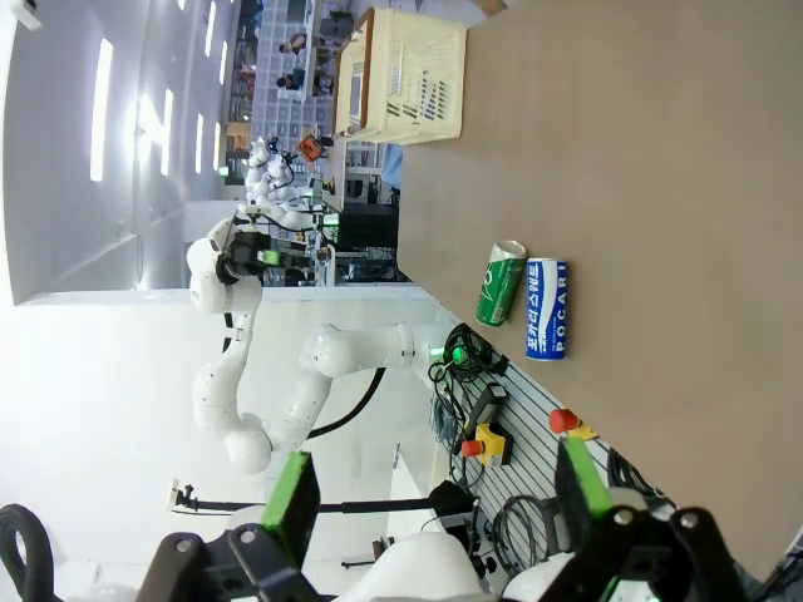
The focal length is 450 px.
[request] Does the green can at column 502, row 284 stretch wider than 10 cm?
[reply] No
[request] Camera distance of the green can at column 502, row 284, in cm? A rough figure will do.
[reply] 68 cm
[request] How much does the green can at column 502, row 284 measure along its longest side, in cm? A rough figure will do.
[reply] 14 cm
